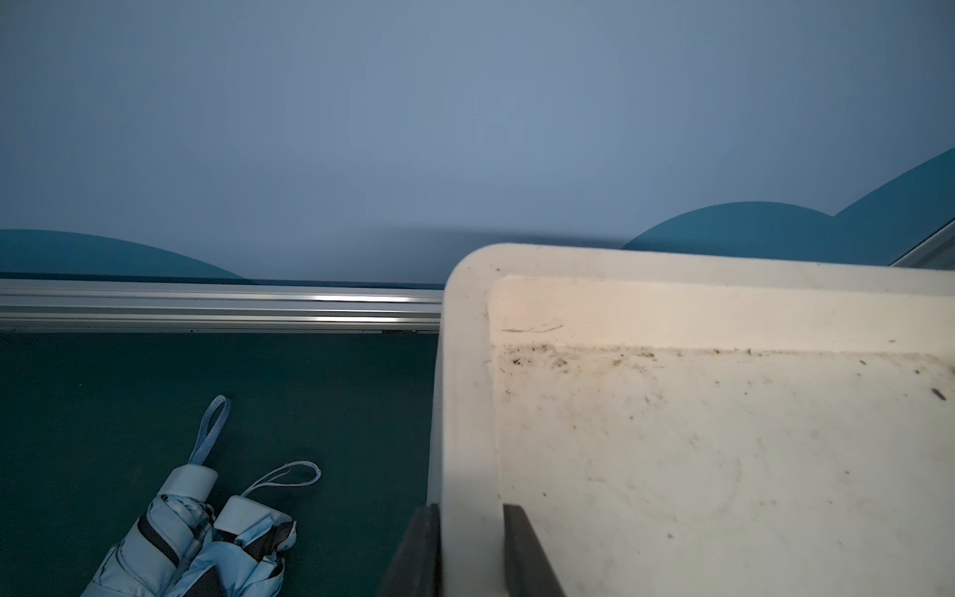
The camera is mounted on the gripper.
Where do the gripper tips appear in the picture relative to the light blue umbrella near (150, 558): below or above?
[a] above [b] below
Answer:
a
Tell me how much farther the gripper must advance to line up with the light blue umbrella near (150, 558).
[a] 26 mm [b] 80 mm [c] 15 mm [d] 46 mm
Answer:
b
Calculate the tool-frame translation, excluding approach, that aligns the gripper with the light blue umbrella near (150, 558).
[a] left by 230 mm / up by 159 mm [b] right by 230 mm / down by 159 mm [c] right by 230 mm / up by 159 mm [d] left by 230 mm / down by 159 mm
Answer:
d
